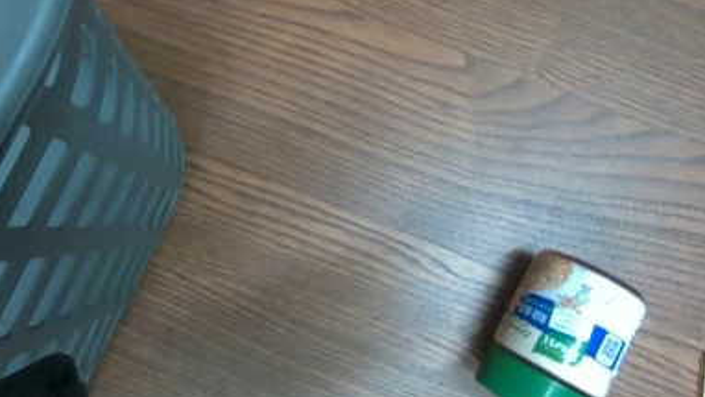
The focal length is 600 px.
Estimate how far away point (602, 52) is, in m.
0.395
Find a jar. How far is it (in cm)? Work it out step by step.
Position in the image: (554, 357)
Edge pixels: (506, 314), (616, 369)
Span in the image = √((616 − 506)² + (369 − 314)²) = 123 px
Real span ≈ 6.2 cm
Distance = focal length × real span / span in the image = 600 × 6.2 / 123 = 30.2 cm
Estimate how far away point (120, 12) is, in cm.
38.1
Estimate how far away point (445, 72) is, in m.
0.388
